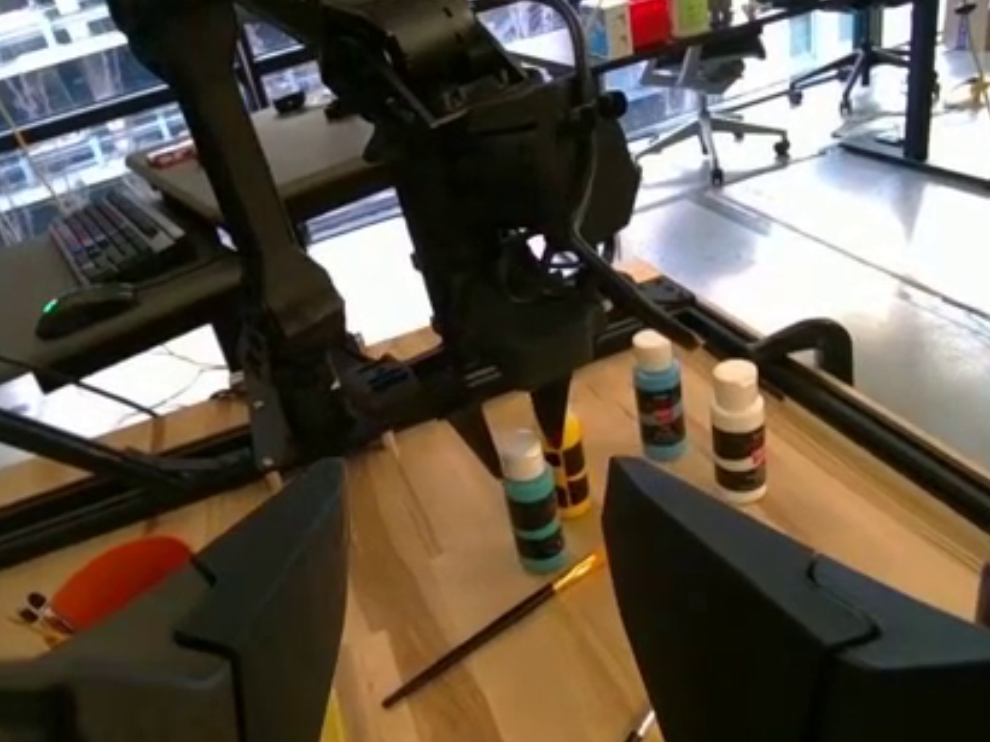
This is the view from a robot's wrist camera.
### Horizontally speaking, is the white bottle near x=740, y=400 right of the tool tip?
yep

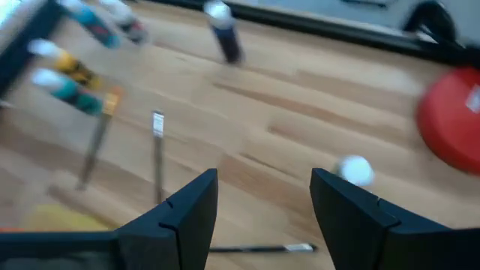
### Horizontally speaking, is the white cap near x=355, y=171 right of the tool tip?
yep

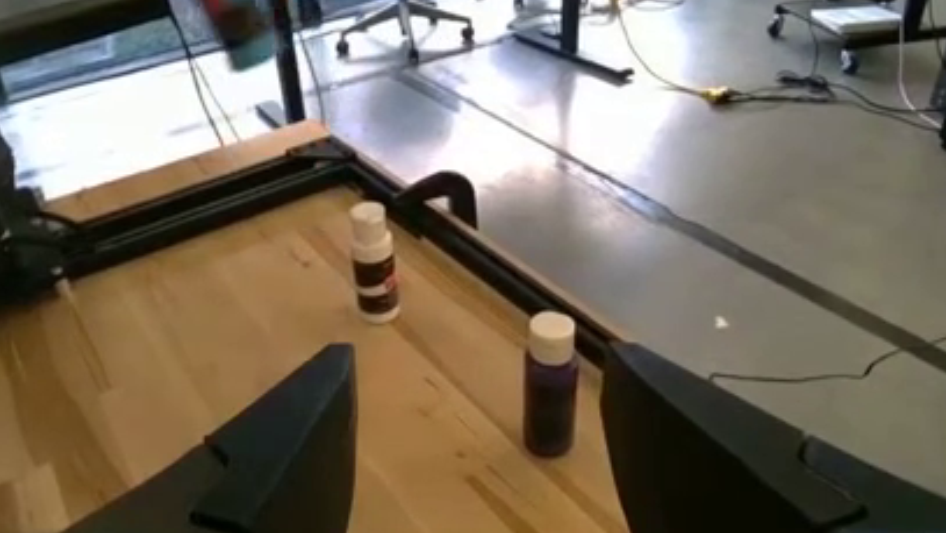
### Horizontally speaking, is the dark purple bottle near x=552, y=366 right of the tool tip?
yep

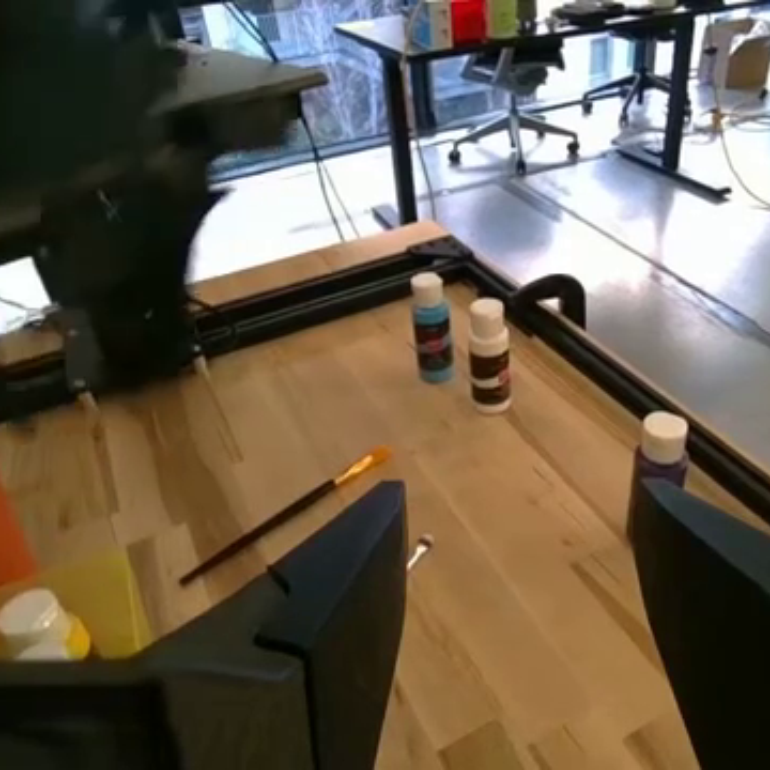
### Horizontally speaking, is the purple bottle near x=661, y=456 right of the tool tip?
yep

